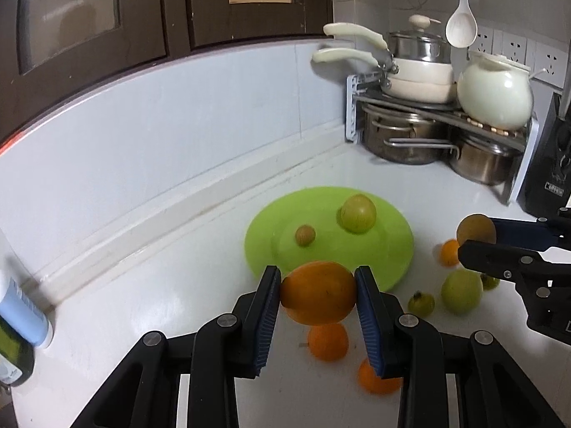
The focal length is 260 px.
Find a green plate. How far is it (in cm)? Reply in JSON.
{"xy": [383, 249], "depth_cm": 32.6}
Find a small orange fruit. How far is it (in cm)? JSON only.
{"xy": [328, 341], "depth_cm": 20.4}
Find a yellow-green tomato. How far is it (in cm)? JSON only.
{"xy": [462, 286], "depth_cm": 23.3}
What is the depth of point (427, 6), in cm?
41.6
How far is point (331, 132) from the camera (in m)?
0.572
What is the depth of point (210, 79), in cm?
33.9
